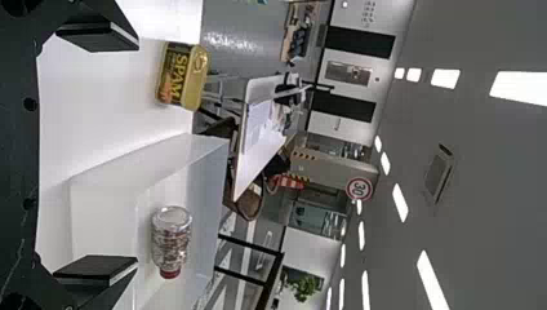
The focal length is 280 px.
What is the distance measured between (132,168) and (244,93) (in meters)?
0.869

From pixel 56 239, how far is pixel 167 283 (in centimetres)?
31.0

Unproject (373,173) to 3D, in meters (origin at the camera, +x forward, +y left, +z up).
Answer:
(6.835, -2.440, -0.484)

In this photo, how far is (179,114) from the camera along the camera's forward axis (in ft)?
1.660

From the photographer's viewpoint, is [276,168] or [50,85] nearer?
[50,85]

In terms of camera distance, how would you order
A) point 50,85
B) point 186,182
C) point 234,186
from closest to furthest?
point 50,85 → point 186,182 → point 234,186

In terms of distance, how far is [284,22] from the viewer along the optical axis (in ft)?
14.618

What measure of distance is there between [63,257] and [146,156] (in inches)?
6.02

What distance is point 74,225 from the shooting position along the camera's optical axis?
318 millimetres

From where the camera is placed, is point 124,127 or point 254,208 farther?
point 254,208

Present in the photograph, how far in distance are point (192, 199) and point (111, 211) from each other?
28.5cm

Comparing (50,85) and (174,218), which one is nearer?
(50,85)

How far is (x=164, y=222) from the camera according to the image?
0.445m

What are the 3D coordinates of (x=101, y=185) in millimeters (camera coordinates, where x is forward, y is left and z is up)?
(302, 188, -34)

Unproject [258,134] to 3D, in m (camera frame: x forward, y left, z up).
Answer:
(1.483, 0.080, 0.101)

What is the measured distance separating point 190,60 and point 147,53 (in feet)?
0.189

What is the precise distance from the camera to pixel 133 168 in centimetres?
35.3

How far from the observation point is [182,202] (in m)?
0.578

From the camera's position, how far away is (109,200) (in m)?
0.298

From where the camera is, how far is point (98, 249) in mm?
318

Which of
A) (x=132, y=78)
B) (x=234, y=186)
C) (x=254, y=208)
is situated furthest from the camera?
(x=254, y=208)

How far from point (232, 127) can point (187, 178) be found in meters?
1.291

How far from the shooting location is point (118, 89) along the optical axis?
0.349 m
